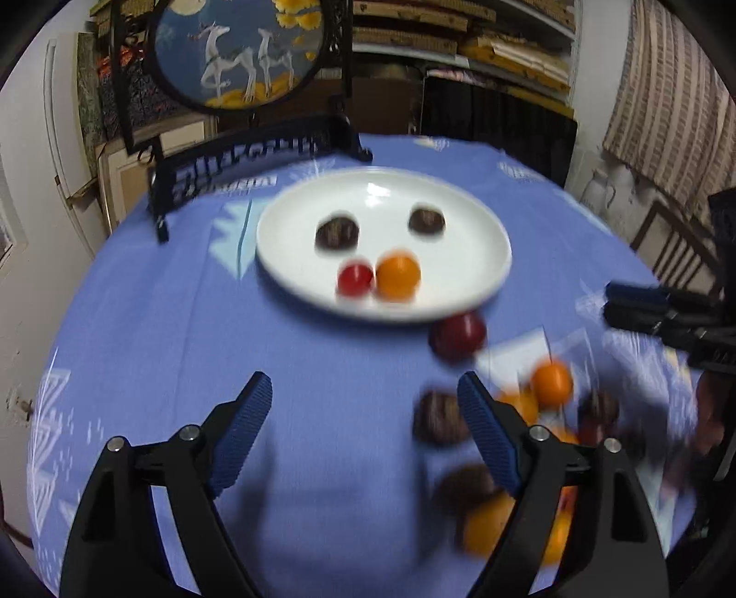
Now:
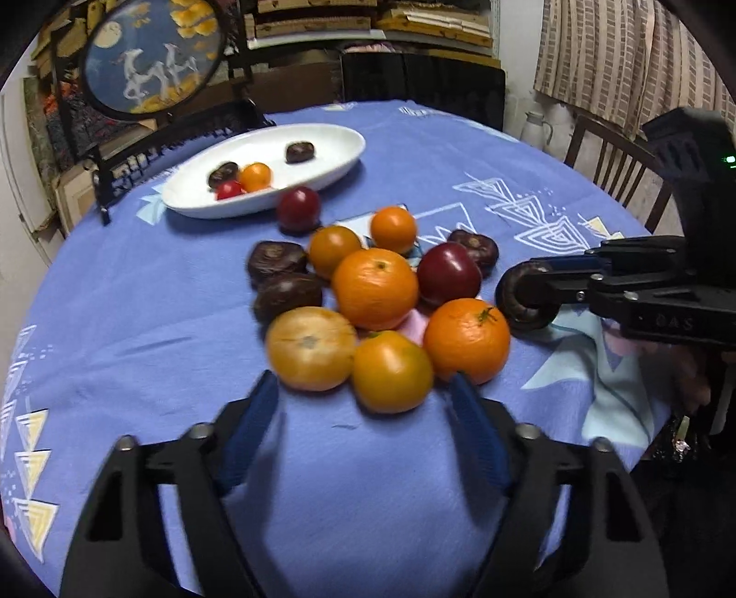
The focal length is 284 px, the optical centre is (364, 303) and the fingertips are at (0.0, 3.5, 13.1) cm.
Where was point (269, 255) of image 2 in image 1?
[446, 414]
